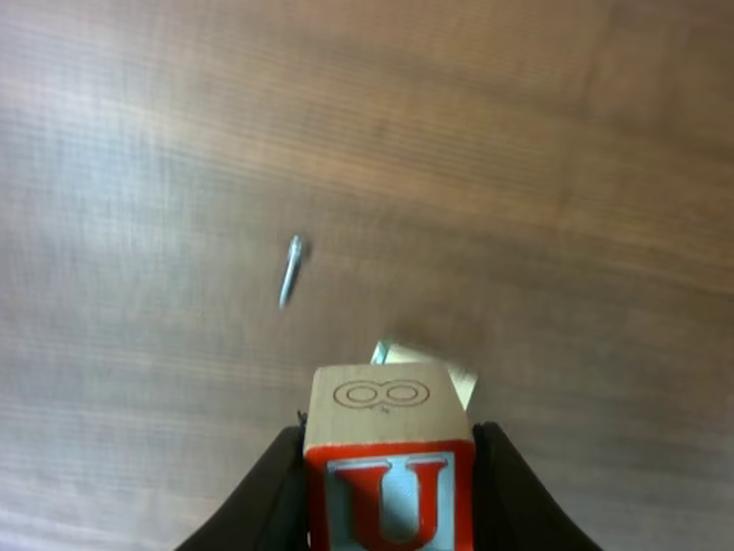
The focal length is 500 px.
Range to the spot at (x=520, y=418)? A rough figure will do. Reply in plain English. Measured from the camera, the spot at (x=520, y=418) is 19 centimeters away.
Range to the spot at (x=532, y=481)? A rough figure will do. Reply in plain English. Measured from the camera, the spot at (x=532, y=481) is 7 centimeters away.
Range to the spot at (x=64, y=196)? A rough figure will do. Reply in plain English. Measured from the camera, the spot at (x=64, y=196) is 18 centimeters away.
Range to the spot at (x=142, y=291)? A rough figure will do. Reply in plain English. Measured from the camera, the spot at (x=142, y=291) is 18 centimeters away.
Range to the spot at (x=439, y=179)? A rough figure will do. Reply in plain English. Measured from the camera, the spot at (x=439, y=179) is 19 centimeters away.
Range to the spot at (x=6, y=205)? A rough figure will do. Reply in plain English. Measured from the camera, the spot at (x=6, y=205) is 18 centimeters away.
